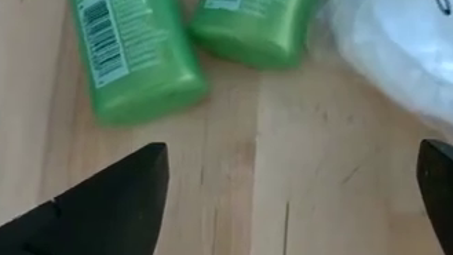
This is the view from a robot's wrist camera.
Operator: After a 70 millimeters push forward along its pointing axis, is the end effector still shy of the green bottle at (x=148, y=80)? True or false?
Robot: False
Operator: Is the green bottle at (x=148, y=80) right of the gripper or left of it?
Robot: Left
